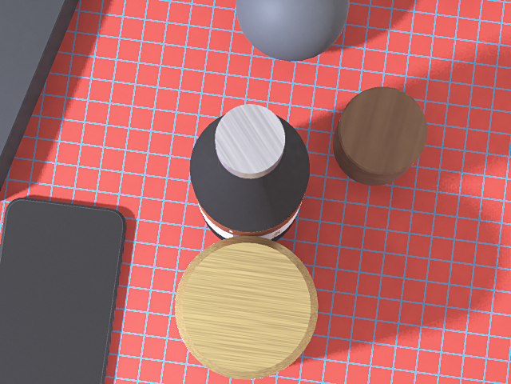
front-most of the cylinder located at (x=379, y=136), the bottle located at (x=249, y=174): The bottle
farther object (the can located at (x=246, y=307) | the surface at (x=148, y=232)): The surface at (x=148, y=232)
lens-to-surface at (x=235, y=322) distance: 66.9 centimetres
sensor-to-surface at (x=448, y=10) distance: 80.2 centimetres
the cylinder located at (x=379, y=136) → the surface at (x=303, y=126) length: 6.9 centimetres
